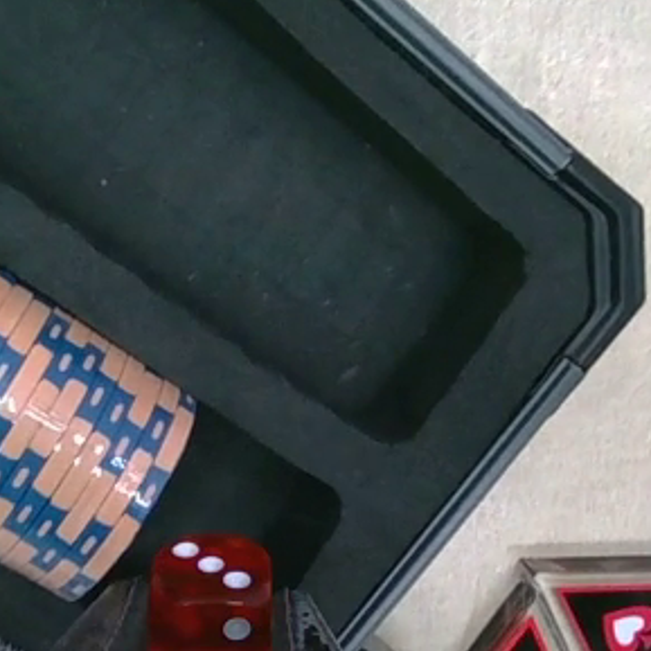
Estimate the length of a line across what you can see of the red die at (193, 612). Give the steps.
Real size ≈ 1.6 cm
Edge pixels: (149, 612), (269, 612)
Size in the image = 269 - 149 = 120 px
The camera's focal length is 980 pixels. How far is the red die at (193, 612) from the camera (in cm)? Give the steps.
Distance = focal length · real size / size in the image = 980 · 1.6 / 120 = 13.1 cm
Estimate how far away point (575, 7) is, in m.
0.199
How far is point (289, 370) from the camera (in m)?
0.181
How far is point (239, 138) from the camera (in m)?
0.168
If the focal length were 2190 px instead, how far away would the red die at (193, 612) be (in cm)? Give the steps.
Distance = focal length · real size / size in the image = 2190 · 1.6 / 120 = 29.2 cm
